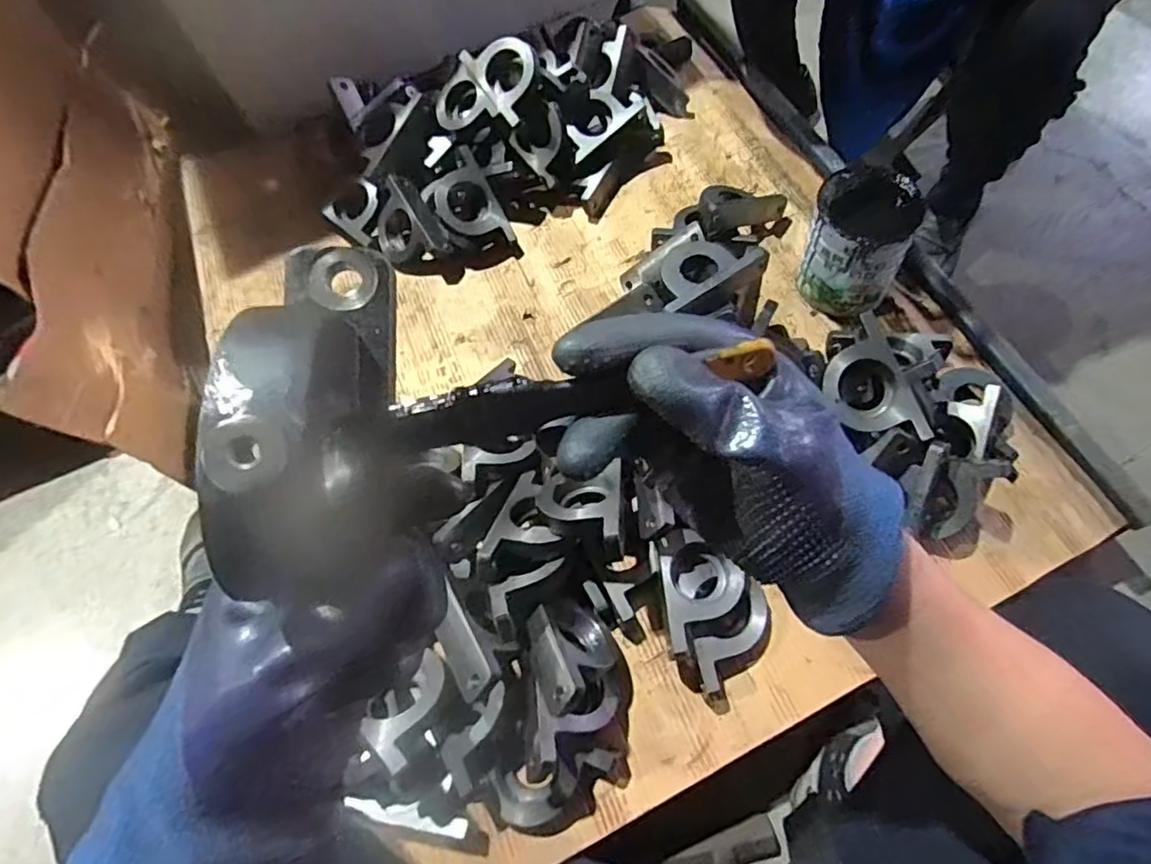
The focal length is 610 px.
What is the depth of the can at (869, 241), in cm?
80.8
